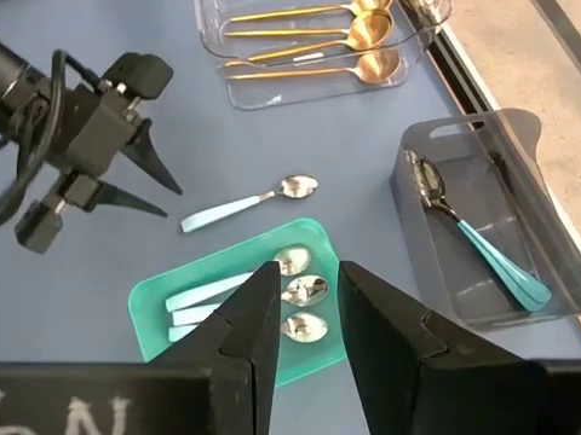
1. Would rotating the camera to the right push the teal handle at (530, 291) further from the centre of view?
no
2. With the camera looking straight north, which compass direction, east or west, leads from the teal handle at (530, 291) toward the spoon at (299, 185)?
west
